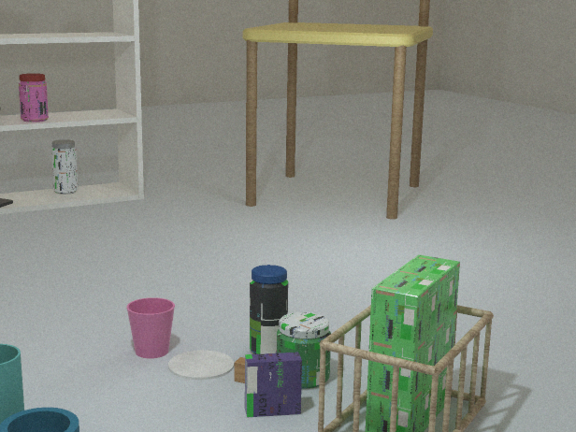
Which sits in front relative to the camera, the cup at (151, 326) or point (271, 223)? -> the cup at (151, 326)
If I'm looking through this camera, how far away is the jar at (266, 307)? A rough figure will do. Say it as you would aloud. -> one hundred forty-one centimetres
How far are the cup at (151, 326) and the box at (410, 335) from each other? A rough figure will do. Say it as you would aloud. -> forty-six centimetres
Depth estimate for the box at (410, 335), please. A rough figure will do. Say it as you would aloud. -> one hundred twelve centimetres
